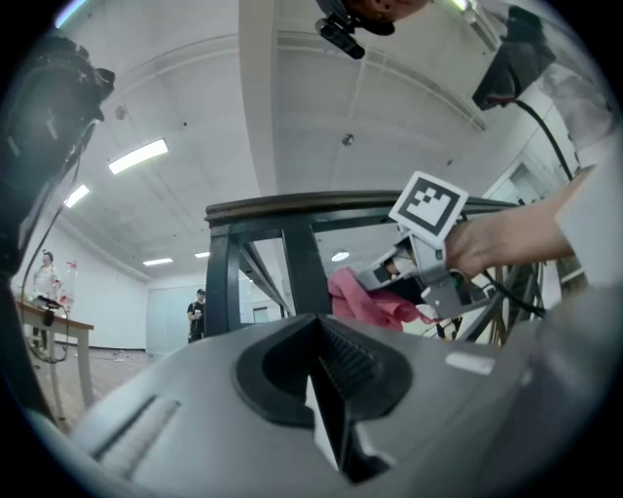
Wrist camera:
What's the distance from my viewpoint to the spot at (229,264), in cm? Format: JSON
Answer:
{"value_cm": 23.4}
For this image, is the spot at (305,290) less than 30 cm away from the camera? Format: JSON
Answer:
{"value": true}
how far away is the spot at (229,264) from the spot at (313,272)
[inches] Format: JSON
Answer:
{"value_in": 5.8}
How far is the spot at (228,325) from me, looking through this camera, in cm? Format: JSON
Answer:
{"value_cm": 18.4}
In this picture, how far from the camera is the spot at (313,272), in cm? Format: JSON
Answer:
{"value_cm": 23.6}
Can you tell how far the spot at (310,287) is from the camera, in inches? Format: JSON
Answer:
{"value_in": 8.8}
